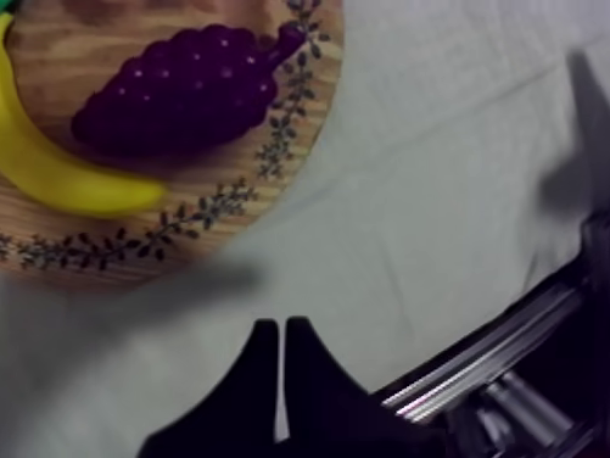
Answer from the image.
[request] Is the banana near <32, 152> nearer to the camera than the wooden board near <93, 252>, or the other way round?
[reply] The banana
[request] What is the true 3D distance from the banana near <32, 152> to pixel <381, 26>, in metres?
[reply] About 0.236 m
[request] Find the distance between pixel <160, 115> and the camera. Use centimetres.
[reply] About 23.1 cm
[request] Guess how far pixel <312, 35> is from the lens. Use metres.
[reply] About 0.279 m
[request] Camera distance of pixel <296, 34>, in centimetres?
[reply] About 24.3 cm
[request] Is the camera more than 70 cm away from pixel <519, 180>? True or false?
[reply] False
